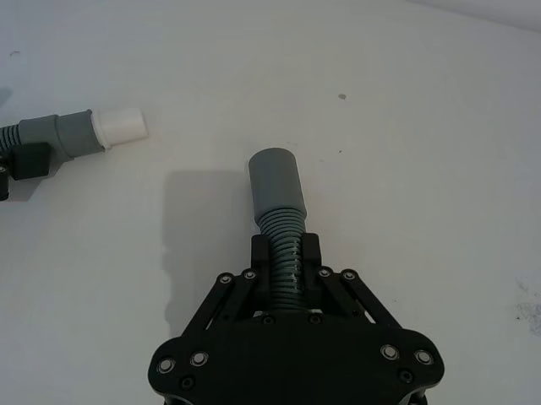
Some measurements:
Question: What's the camera depth reading for the socket hose at column 275, row 180? [cm] Leave out the unit.
Answer: 18.3

Question: The point at column 297, row 229 — depth? [cm] Leave out the unit.
Answer: 17.2

Question: Of the two, the point at column 515, row 48 and the point at column 437, row 327, which is closest to the camera?
Answer: point at column 437, row 327

Question: For this image, determine the depth of the point at column 244, row 261. [cm] Leave out the unit.
Answer: 19.3

Question: What depth does the camera see the point at column 429, row 187 at? [cm] Leave out the unit.
Answer: 22.4

